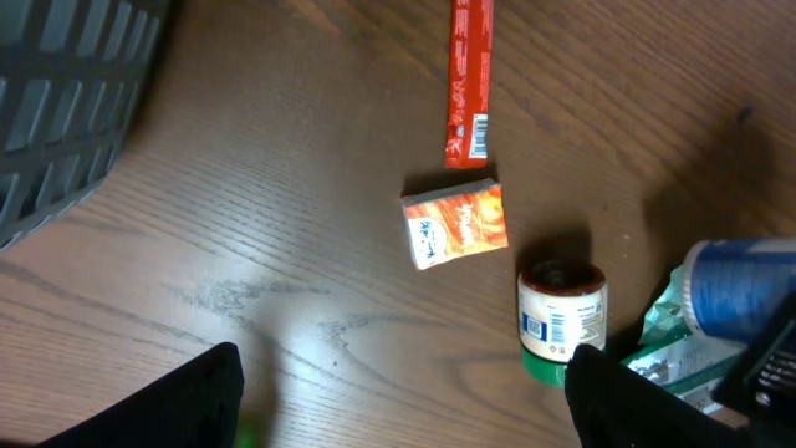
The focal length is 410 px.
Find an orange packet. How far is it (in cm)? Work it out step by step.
Pixel: (454, 215)
Endpoints: (410, 234), (502, 214)
Apparent size = √((502 - 410)² + (234 - 214)²) = 94 px
Actual size ≈ 7.0 cm
Distance from the camera = focal length · actual size / apparent size = 410 · 7.0 / 94 = 30.5 cm
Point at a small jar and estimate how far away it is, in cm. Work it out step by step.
Pixel: (562, 286)
Endpoints: (562, 260), (562, 386)
Apparent size = 386 - 260 = 126 px
Actual size ≈ 9.9 cm
Distance from the camera = focal length · actual size / apparent size = 410 · 9.9 / 126 = 32.2 cm
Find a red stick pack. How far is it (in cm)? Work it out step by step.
Pixel: (470, 24)
Endpoints: (450, 83), (488, 84)
Apparent size = √((488 - 450)² + (84 - 83)²) = 38 px
Actual size ≈ 2.8 cm
Distance from the camera = focal length · actual size / apparent size = 410 · 2.8 / 38 = 30.2 cm
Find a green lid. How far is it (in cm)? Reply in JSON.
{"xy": [545, 371], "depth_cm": 32.1}
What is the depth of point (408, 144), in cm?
30.5
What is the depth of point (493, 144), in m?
0.316
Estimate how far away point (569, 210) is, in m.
0.343
